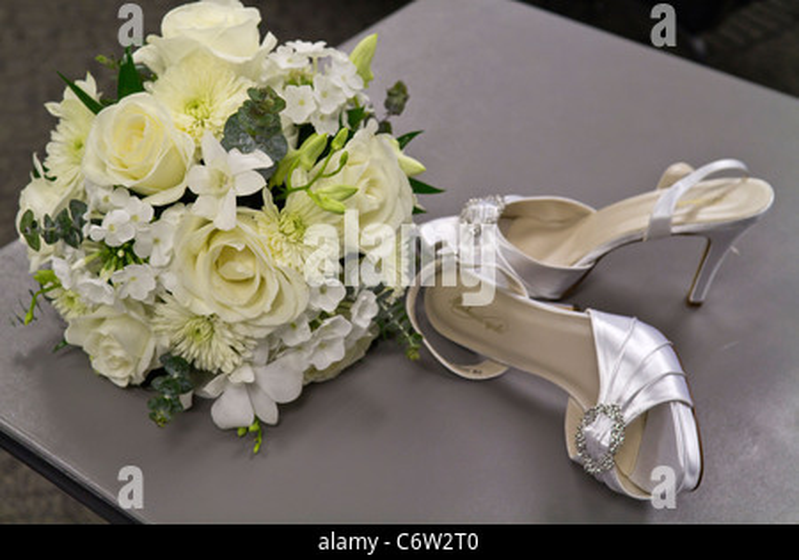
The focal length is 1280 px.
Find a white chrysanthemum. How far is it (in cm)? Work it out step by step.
Pixel: (70, 136)
Edge pixels: (63, 187), (87, 75)
Size in the image = √((87 - 63)² + (187 - 75)²) = 115 px
Physical size ≈ 6.8 cm
Depth = focal length × physical size / size in the image = 1280 × 6.8 / 115 = 75.7 cm
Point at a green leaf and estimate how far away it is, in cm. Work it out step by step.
Pixel: (258, 127)
Edge pixels: (260, 89), (261, 173)
Size in the image = √((261 - 260)² + (173 - 89)²) = 84 px
Physical size ≈ 4.7 cm
Depth = focal length × physical size / size in the image = 1280 × 4.7 / 84 = 71.6 cm
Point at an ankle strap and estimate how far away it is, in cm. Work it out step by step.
Pixel: (679, 191)
Edge pixels: (645, 235), (737, 160)
Size in the image = √((737 - 645)² + (235 - 160)²) = 119 px
Physical size ≈ 7.7 cm
Depth = focal length × physical size / size in the image = 1280 × 7.7 / 119 = 82.8 cm
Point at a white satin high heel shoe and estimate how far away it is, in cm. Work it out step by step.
Pixel: (601, 232)
Edge pixels: (423, 242), (771, 203)
Size in the image = √((771 - 423)² + (242 - 203)²) = 350 px
Physical size ≈ 23.6 cm
Depth = focal length × physical size / size in the image = 1280 × 23.6 / 350 = 86.3 cm
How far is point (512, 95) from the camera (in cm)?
102.0
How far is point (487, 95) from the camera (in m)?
1.017
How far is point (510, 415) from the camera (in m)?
0.791
